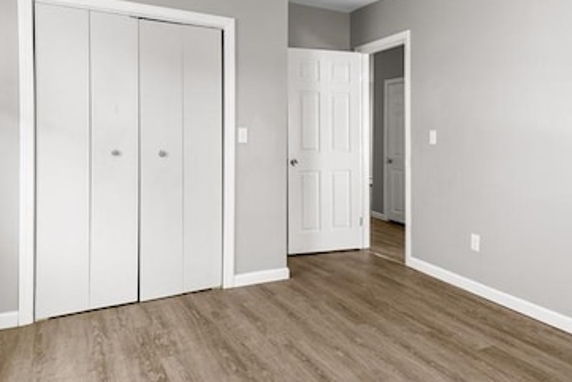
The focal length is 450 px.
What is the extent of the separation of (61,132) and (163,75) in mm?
741

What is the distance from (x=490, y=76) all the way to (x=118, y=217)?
9.23 feet

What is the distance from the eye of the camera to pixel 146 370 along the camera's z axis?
8.33ft

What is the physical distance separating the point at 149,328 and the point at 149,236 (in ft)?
2.21

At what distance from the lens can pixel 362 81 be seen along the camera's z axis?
444 centimetres

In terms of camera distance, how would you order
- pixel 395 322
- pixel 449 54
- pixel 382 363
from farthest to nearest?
1. pixel 449 54
2. pixel 395 322
3. pixel 382 363

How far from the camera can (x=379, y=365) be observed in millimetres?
2399

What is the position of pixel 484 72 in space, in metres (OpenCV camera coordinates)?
(1.49, -0.89, 3.11)

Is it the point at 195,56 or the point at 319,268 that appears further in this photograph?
the point at 319,268

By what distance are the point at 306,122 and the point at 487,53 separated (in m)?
1.86

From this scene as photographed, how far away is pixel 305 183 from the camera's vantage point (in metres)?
4.43

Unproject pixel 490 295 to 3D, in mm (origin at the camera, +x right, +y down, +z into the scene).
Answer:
(1497, 759, 3185)

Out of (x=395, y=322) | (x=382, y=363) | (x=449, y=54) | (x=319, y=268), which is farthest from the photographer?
(x=319, y=268)

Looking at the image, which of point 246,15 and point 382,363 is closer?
point 382,363

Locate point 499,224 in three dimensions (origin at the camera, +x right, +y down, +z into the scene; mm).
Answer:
(1544, 242, 3080)

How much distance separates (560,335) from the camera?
2606 millimetres

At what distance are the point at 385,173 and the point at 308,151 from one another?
2149mm

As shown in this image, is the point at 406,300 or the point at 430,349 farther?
the point at 406,300

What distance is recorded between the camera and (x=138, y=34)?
10.6 feet

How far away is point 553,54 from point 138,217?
118 inches

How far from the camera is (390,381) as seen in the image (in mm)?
2247

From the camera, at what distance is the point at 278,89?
3680 mm

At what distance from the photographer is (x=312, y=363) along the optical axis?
8.10ft
